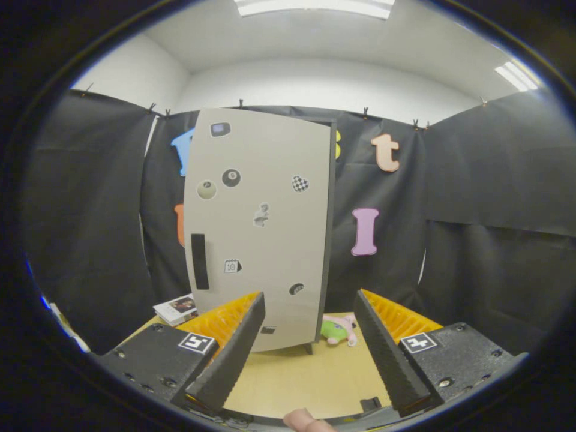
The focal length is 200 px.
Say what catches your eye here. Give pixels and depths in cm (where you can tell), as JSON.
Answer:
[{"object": "book", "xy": [176, 309], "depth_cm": 67.3}, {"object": "table", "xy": [300, 384]}, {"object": "shoe cabinet", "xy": [260, 231]}, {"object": "plush toy", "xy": [338, 330], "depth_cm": 65.1}]

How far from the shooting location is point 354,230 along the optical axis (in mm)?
1039

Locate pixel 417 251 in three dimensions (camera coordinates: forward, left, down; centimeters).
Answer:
(102.6, -80.8, 24.9)

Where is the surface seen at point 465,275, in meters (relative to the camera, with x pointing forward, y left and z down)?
(0.651, -0.901, 0.341)

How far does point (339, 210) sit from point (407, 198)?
1.463 feet

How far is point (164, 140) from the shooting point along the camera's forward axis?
0.994 m

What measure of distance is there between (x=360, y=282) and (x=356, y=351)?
1.793ft

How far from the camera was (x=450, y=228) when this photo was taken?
2.646 feet

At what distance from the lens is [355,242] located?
103.9 cm

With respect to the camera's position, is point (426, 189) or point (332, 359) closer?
point (332, 359)

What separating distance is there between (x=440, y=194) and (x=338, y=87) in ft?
3.393

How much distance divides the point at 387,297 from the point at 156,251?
1494 millimetres

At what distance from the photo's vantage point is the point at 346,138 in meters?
1.027

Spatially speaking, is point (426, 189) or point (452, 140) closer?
point (452, 140)

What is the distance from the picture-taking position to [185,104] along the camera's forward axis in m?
1.091

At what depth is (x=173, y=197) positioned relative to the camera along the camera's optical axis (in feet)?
3.273

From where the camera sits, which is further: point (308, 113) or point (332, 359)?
point (308, 113)

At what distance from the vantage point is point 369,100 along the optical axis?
3.334 feet
